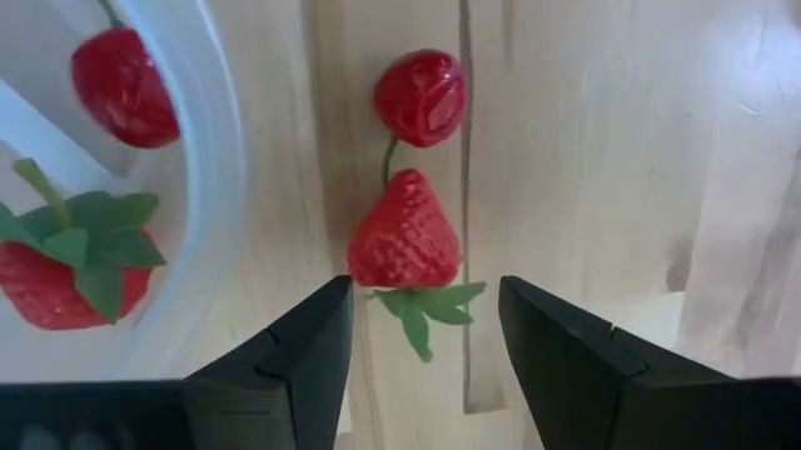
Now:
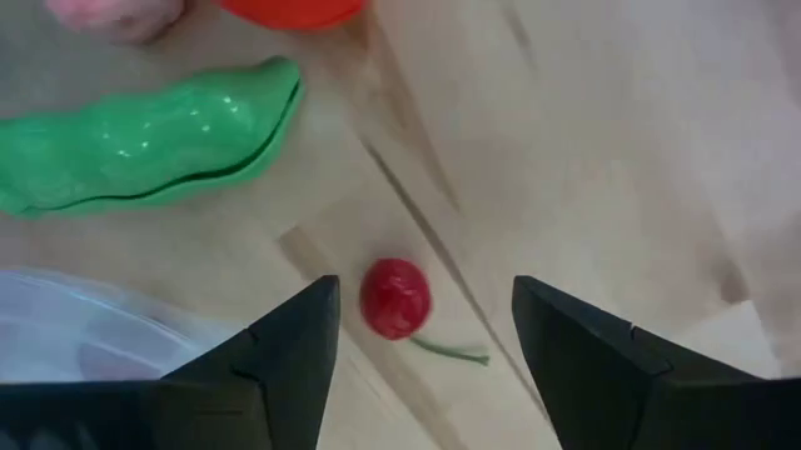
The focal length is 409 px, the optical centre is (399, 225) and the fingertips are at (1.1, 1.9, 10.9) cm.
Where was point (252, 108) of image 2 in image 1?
out of view
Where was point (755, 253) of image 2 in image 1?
[708, 253]
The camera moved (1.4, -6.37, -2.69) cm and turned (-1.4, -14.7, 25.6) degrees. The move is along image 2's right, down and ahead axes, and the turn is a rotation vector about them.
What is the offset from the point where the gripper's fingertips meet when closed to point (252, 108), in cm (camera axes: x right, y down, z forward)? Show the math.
Same point in image 1: out of view, so can't triangulate
Depth ≈ 10.8 cm
Right of the camera = (x − centre x) × depth ÷ focal length = (252 − 399) × 10.8 ÷ 409 = -3.9 cm
Down from the camera = (y − centre y) × depth ÷ focal length = (108 − 225) × 10.8 ÷ 409 = -3.1 cm
Offset = (right, down, depth) − fingertips = (-3.9, -3.1, 10.8) − (1.1, 1.9, 10.9) = (-5.0, -5.0, -0.1) cm
Is that point where the fingertips would close? no
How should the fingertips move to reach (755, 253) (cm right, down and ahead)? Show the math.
Same point in image 1: (708, 253)
Lens distortion: small
Without the rotation = (708, 253) rotated by (1.4, 14.7, -25.6) degrees = (888, 47)
Disparity in y = 47 − 253 = -206 px
Pixels from centre = 47 − 225 = -178 px
Depth = (focal length × move down − pixels from centre × move ahead) ÷ disparity = (409 × (-6.37) − (-178) × (-2.69)) ÷ (-206) = (-2605.33 − 478.82) ÷ (-206) = -3084.15 ÷ (-206) = 15.0 cm
Right of the camera ≈ 13.3 cm
Down from the camera ≈ 1.0 cm
Offset = (right, down, depth) − fingertips = (13.3, 1.0, 15.0) − (1.1, 1.9, 10.9) = (12.2, -0.9, 4.1) cm
Is that point where the fingertips would close? no
